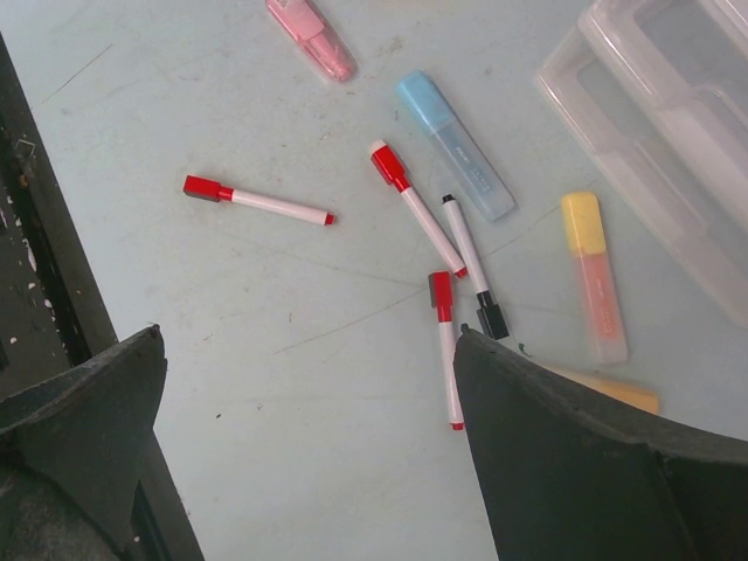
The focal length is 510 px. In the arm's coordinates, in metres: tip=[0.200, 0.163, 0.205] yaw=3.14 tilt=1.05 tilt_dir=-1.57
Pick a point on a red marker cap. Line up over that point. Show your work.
Red marker cap: pixel (442, 297)
Going straight down, the gripper lands at: (309, 350)
Offset right in the image: about 0.088 m
Offset up in the image: about 0.034 m
Image right, in the arm's axes = (cos(yaw), sin(yaw)) = (cos(3.14), sin(3.14)) = (-1.000, 0.002)
Image up, in the arm's axes = (-sin(yaw), cos(yaw)) = (-0.002, -1.000)
Move = offset right * image right + offset up * image up = 0.088 * (-1.000, 0.002) + 0.034 * (-0.002, -1.000) = (-0.088, -0.034) m
Goal = tip + move = (0.200, 0.163) + (-0.088, -0.034) = (0.112, 0.129) m
Length of the move = sqrt((-0.088)^2 + (-0.034)^2) = 0.094 m
Lined up before moving (within 0.02 m)? 0.094 >= 0.02, so no
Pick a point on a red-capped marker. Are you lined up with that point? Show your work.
Red-capped marker: pixel (387, 163)
Going straight down, the gripper lands at: (309, 350)
Offset right in the image: about 0.054 m
Offset up in the image: about 0.128 m
Image right, in the arm's axes = (cos(yaw), sin(yaw)) = (cos(3.14), sin(3.14)) = (-1.000, 0.002)
Image up, in the arm's axes = (-sin(yaw), cos(yaw)) = (-0.002, -1.000)
Move = offset right * image right + offset up * image up = 0.054 * (-1.000, 0.002) + 0.128 * (-0.002, -1.000) = (-0.054, -0.128) m
Goal = tip + move = (0.200, 0.163) + (-0.054, -0.128) = (0.146, 0.035) m
Length of the move = sqrt((-0.054)^2 + (-0.128)^2) = 0.139 m
Lined up (within 0.02 m)? 0.139 >= 0.02, so no
